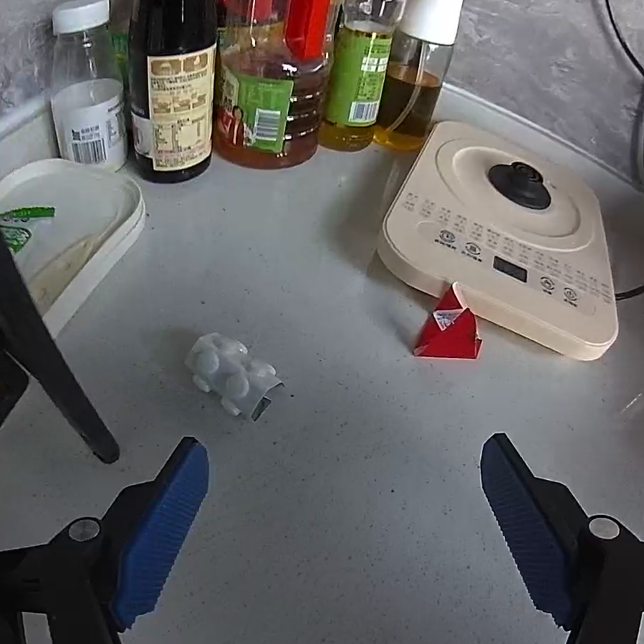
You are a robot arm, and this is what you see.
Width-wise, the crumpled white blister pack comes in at 0.026 m.
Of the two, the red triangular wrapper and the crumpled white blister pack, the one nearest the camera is the crumpled white blister pack.
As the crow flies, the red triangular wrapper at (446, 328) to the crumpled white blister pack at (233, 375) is 0.110 m.
